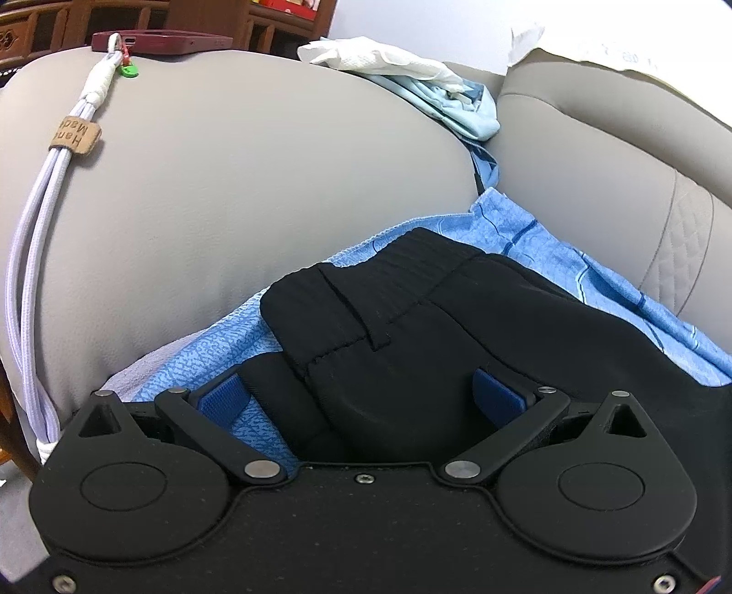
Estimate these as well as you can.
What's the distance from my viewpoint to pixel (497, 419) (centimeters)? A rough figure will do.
11
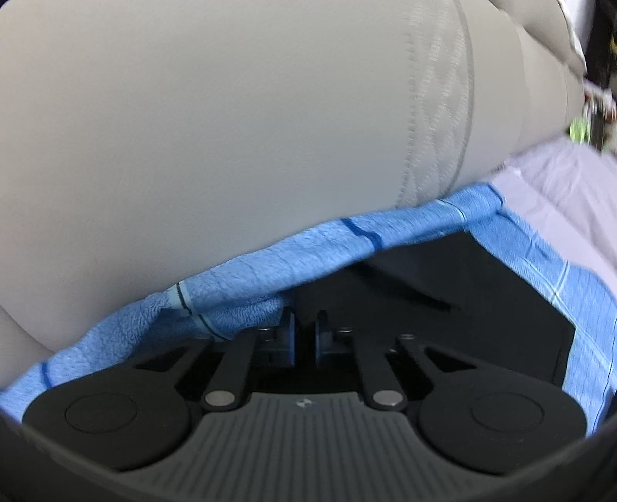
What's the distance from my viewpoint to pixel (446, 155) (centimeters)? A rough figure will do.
20
